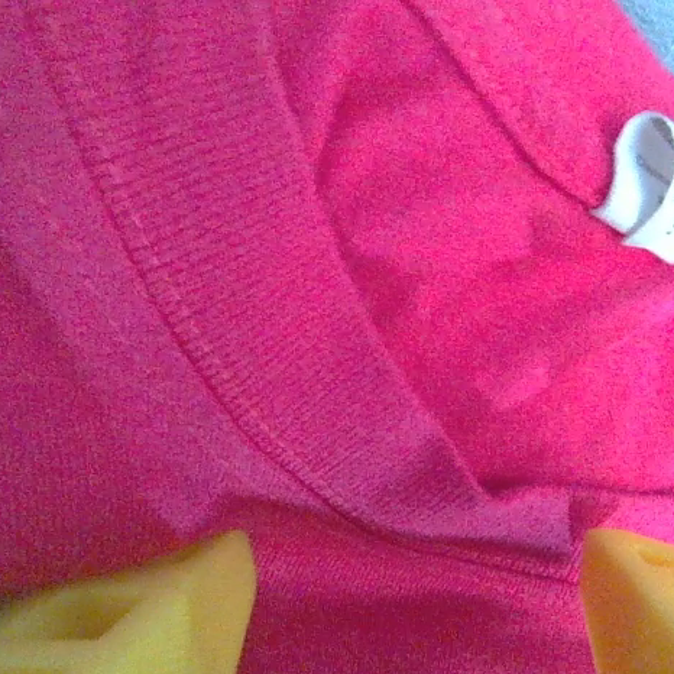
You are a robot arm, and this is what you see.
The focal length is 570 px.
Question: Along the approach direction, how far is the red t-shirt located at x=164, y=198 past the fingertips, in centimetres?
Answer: 1.3 cm

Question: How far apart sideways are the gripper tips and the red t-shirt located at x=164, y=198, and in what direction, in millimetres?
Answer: left 36 mm

